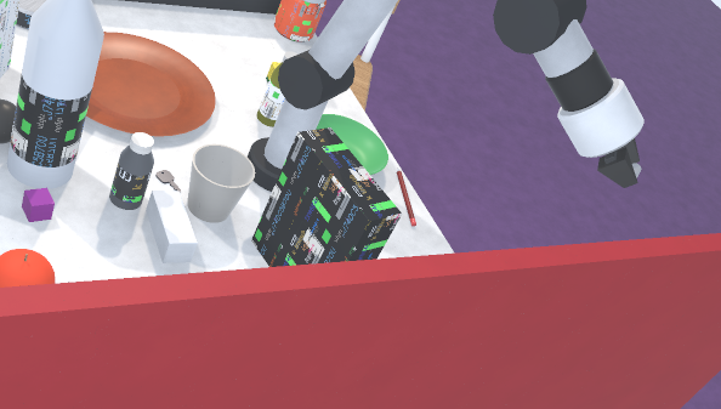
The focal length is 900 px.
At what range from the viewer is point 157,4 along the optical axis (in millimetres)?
1657

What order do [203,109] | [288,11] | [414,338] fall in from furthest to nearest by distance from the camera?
[288,11]
[203,109]
[414,338]

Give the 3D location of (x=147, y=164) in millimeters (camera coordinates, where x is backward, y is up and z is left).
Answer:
(-1203, 54, 286)

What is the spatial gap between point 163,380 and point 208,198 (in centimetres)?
68.3

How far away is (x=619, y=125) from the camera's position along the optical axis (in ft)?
3.42

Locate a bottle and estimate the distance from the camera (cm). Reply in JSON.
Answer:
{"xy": [132, 172], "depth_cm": 120.0}

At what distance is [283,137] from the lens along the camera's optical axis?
1350mm

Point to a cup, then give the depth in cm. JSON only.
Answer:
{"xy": [220, 170], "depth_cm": 131.2}

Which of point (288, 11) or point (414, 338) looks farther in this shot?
point (288, 11)

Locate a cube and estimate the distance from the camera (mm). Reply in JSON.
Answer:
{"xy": [38, 204], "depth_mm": 1148}

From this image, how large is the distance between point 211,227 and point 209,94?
30.1 cm

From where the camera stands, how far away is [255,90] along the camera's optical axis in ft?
5.16

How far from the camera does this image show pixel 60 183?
1224 mm

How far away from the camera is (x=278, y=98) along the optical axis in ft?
4.84

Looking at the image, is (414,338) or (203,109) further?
(203,109)

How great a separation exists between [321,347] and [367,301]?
0.170 feet

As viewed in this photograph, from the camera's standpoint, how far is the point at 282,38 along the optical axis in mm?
1736

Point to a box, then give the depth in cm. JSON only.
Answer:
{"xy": [324, 206], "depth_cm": 115.1}

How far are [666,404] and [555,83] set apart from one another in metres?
0.41

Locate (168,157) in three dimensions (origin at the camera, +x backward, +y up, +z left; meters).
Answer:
(-1.358, 0.072, 0.291)

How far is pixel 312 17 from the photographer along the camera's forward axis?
171.2 cm
